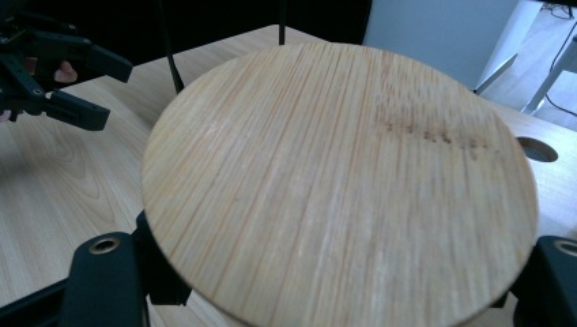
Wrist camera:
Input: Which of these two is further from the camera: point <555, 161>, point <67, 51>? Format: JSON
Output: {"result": "point <555, 161>"}
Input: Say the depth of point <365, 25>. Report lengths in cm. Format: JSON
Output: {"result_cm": 174.6}
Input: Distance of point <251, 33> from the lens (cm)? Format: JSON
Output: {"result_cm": 60.4}
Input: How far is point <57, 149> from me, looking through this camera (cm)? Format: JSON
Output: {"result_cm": 32.3}
